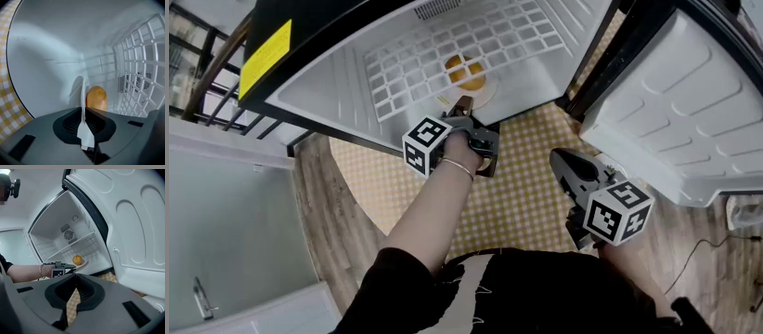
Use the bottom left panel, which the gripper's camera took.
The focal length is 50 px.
From the viewpoint of this photo, the food at 77,259 is 348 mm away.
The breadth of the food at 77,259 is about 71 mm.
